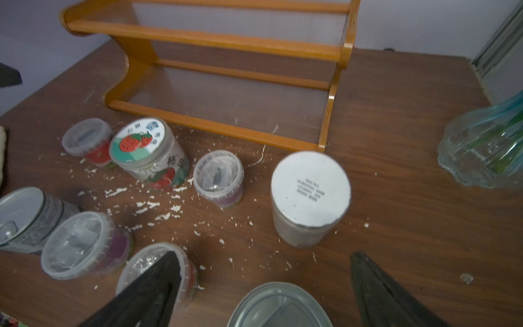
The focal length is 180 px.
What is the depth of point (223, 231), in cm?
27.3
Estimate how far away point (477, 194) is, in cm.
28.3
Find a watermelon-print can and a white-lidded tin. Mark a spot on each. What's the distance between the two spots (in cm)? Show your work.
Watermelon-print can: pixel (146, 150), depth ≈ 25.3 cm
White-lidded tin: pixel (309, 182), depth ≈ 20.0 cm
Gap across the image ≈ 21.5 cm
Depth gap = 25.3 - 20.0 = 5.3 cm
Straight-line distance = √(gap across the image² + depth gap²) = √(21.5² + 5.3²) = 22.1 cm
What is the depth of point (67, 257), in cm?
20.6
